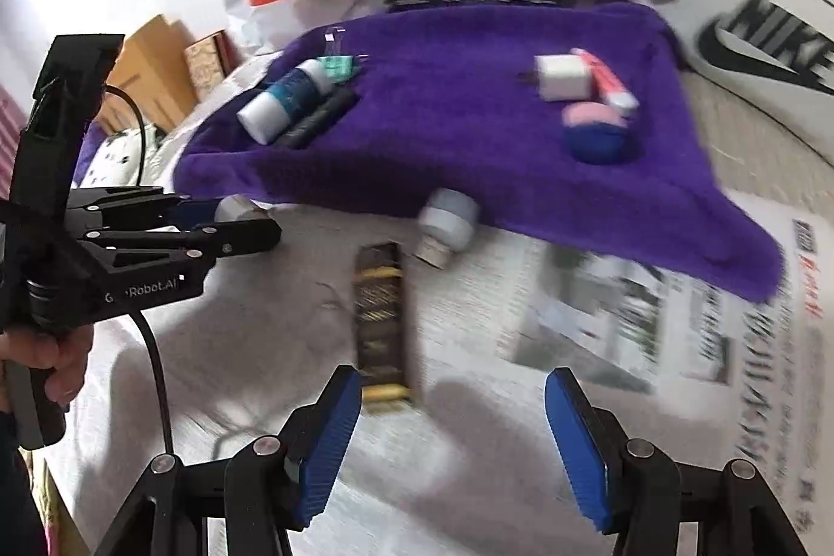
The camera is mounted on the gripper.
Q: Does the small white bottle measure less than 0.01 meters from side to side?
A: No.
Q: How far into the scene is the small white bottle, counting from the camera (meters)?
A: Roughly 0.162 meters.
